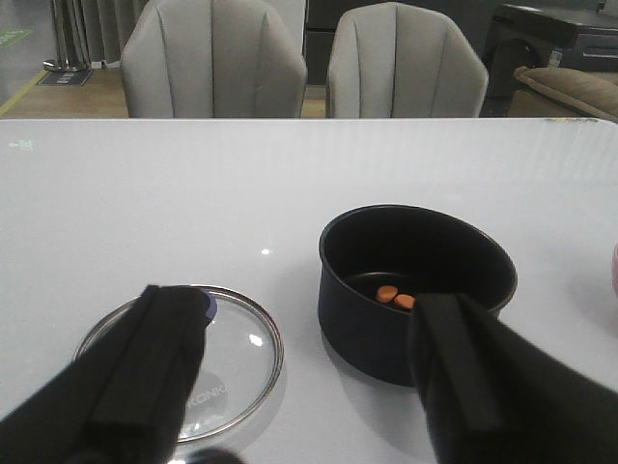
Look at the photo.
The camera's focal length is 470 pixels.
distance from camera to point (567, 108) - 1647 mm
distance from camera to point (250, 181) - 701 mm
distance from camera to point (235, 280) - 501 mm
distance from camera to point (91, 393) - 75 mm
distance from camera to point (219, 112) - 1360 mm
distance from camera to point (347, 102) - 1325 mm
